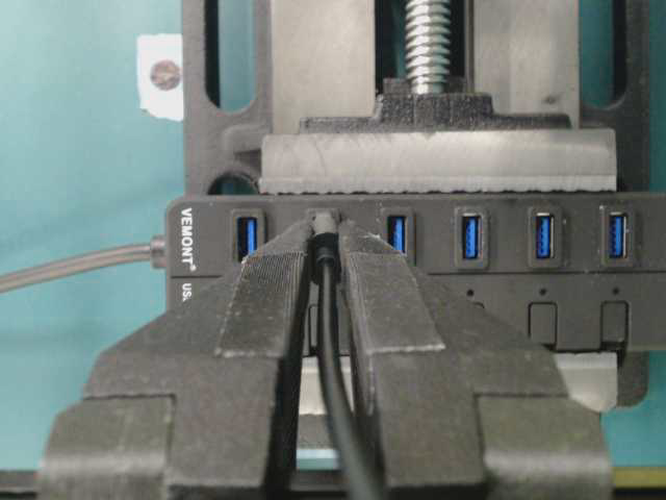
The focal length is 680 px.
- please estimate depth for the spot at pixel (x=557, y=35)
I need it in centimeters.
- Around 21.2 centimetres
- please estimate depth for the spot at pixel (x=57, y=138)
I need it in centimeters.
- Around 24.0 centimetres
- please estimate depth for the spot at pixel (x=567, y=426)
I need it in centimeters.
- Around 8.0 centimetres
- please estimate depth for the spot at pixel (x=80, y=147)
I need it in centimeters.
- Around 24.0 centimetres
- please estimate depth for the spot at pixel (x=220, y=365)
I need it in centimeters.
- Around 9.0 centimetres
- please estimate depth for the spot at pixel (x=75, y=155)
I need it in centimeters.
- Around 24.0 centimetres
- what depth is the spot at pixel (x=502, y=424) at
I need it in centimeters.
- Around 8.0 centimetres
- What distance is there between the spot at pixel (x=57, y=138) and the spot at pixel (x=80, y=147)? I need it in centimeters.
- Around 0.9 centimetres
